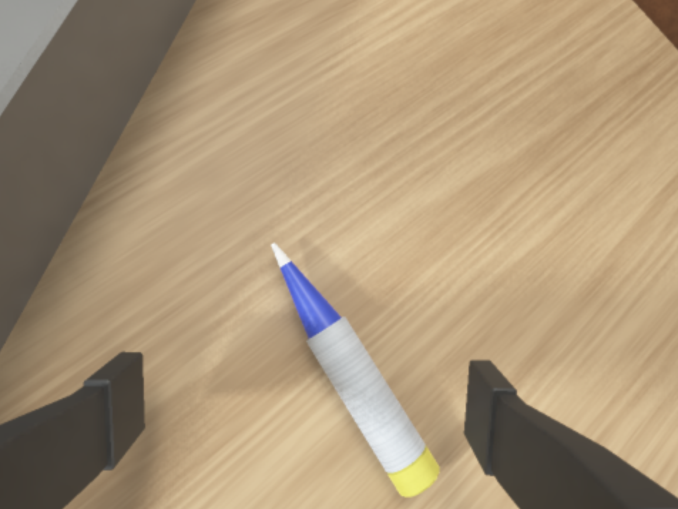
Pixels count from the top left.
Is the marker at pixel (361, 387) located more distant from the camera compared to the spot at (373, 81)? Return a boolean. false
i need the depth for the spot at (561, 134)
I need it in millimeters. 223 millimeters from the camera.
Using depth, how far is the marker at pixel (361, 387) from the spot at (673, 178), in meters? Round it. About 0.20 meters apart.
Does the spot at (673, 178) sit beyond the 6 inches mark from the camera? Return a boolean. true
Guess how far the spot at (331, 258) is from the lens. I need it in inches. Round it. 7 inches or so.
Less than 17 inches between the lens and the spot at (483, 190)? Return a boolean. true
